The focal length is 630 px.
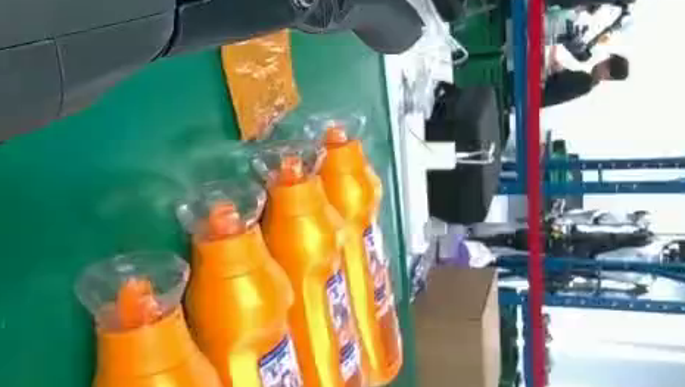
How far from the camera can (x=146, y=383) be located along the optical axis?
325 millimetres

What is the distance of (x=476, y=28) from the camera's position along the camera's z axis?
7.739 ft

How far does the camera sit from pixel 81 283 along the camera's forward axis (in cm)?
35.1

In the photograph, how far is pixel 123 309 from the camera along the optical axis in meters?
0.33
